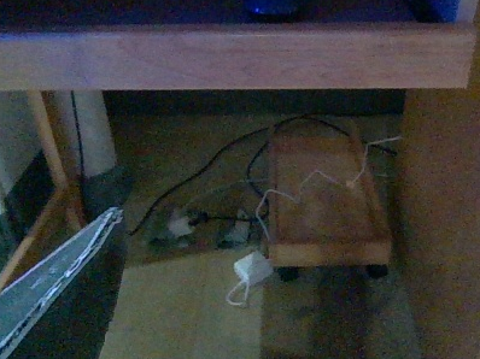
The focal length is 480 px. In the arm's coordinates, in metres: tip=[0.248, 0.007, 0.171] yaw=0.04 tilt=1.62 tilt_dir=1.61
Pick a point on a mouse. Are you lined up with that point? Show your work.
Mouse: pixel (273, 7)
Going straight down, the gripper lands at: (316, 243)
Gap right in the picture: about -0.013 m
Gap up in the picture: about 0.290 m
Picture right, in the arm's axes = (cos(yaw), sin(yaw)) = (cos(0.04), sin(0.04)) = (0.999, 0.040)
Picture up, in the arm's axes = (-sin(yaw), cos(yaw)) = (-0.040, 0.999)
Move = gap right * picture right + gap up * picture up = -0.013 * (0.999, 0.040) + 0.290 * (-0.040, 0.999) = (-0.025, 0.289) m
New position = tip + move = (0.248, 0.007) + (-0.025, 0.289) = (0.223, 0.296) m
Length of the move = sqrt((-0.025)^2 + 0.289^2) = 0.290 m
Lined up (within 0.02 m)? 0.290 >= 0.02, so no
